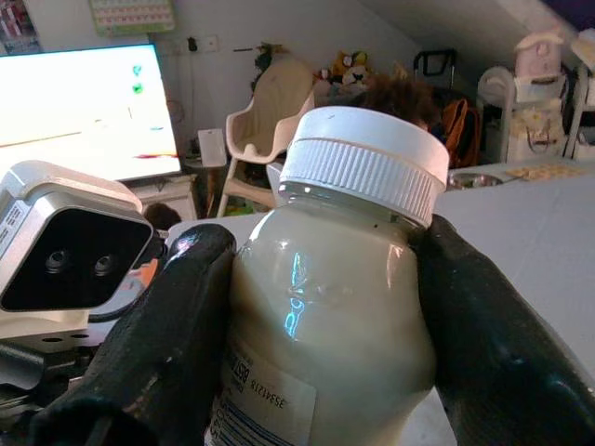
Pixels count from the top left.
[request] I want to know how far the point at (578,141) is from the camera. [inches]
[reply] The point at (578,141) sits about 44.8 inches away.
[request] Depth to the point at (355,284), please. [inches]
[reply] Estimated at 2.8 inches.
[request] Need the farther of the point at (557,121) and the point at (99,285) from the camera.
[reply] The point at (557,121) is farther.
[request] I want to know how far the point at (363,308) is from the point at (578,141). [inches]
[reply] I'd say 54.5 inches.
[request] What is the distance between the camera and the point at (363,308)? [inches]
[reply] That's 2.7 inches.
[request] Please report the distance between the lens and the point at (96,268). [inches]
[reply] Close to 5.5 inches.
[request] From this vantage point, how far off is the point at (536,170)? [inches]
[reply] Around 42.5 inches.
